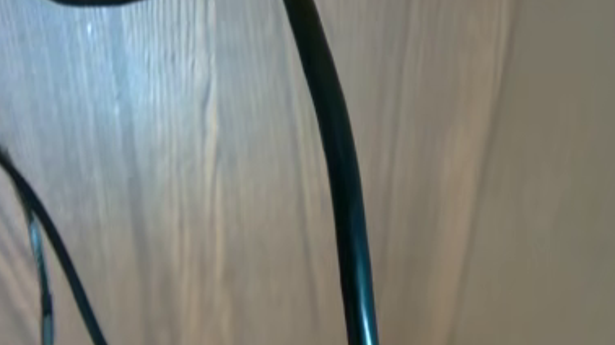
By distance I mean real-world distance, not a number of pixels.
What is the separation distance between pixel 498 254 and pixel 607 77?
28.5 centimetres

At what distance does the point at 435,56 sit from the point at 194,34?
0.897ft

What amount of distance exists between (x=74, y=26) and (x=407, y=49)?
0.319 meters

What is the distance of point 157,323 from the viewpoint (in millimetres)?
543

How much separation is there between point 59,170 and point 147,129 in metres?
0.074

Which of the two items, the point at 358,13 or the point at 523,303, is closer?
the point at 358,13

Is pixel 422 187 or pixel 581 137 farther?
pixel 422 187

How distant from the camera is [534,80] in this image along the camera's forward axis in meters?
0.623

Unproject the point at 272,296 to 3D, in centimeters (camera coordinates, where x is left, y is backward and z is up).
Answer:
(3.9, -60.9, -14.3)

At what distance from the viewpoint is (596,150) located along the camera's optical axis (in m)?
0.565

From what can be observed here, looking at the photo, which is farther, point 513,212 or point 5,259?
point 513,212

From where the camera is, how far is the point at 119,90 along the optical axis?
445mm

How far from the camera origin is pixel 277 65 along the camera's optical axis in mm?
503

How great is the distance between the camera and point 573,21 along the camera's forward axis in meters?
0.568

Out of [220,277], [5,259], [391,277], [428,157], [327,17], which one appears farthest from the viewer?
[391,277]

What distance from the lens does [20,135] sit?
0.422 meters

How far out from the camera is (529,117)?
2.092 feet

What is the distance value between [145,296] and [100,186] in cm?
12.6

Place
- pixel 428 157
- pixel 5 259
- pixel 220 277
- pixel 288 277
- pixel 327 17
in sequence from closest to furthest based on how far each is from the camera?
pixel 5 259 → pixel 327 17 → pixel 220 277 → pixel 288 277 → pixel 428 157

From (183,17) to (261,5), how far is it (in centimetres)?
6.8

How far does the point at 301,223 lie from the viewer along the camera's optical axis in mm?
589

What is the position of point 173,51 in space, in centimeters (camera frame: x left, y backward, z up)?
(10.7, -45.4, 9.7)

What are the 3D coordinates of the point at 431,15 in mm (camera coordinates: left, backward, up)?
(-136, -571, 169)
